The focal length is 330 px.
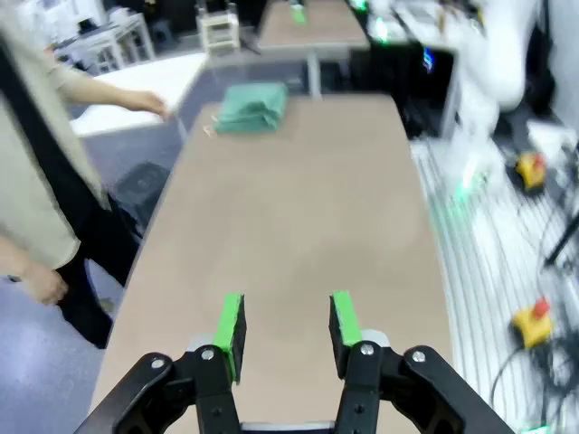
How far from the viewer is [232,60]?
3.187 meters

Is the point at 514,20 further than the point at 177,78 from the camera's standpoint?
No

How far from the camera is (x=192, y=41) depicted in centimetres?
342.3

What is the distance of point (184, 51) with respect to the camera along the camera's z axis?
3.179 m

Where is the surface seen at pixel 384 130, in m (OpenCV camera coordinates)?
(0.257, -0.249, 0.817)

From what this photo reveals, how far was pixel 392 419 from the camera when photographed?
0.402 m

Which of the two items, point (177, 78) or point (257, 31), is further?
point (257, 31)

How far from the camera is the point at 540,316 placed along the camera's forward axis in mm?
508

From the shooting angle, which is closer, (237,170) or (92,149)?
(237,170)

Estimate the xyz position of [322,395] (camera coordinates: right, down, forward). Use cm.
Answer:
(5.3, 25.1, 43.8)

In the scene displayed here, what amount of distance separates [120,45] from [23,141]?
2987mm

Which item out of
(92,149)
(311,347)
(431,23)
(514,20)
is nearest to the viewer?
(311,347)

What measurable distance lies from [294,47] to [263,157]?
1071 millimetres

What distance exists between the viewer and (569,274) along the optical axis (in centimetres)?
62.8

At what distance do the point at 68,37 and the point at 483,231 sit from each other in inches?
138.65

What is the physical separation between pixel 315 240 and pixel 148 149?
7.186 ft

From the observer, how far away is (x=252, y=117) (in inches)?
33.49

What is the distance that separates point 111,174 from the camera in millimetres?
2256

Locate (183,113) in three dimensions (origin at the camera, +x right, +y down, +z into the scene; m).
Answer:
(-0.871, -0.941, 2.569)

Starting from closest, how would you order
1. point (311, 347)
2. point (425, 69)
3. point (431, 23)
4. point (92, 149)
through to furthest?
point (311, 347) → point (431, 23) → point (425, 69) → point (92, 149)

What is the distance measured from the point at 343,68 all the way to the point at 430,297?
252.2 cm

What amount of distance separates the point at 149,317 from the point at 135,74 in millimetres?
1225

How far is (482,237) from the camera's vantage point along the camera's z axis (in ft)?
2.435
